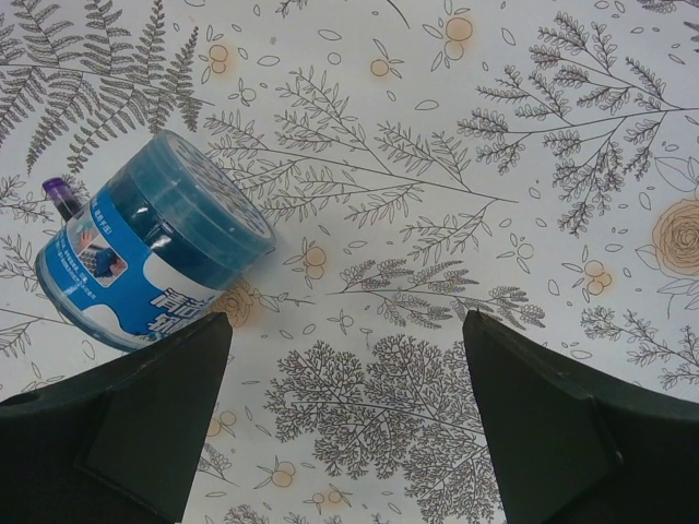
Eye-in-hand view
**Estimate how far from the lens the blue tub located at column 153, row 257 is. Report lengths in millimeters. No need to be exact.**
The camera is 153 millimeters from the blue tub located at column 153, row 257.

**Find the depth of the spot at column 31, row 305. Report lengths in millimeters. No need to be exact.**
It's roughly 219 millimeters from the lens.

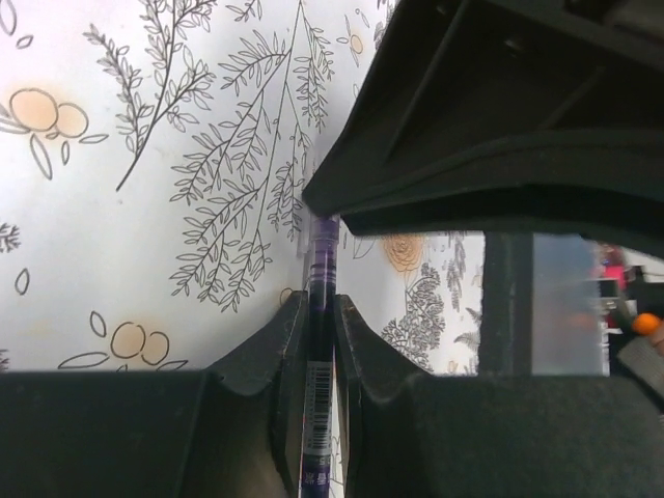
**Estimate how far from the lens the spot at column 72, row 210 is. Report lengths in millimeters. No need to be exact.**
The camera is 100 millimeters from the spot at column 72, row 210.

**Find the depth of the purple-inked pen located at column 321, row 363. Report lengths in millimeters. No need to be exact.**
It's roughly 129 millimeters from the lens.

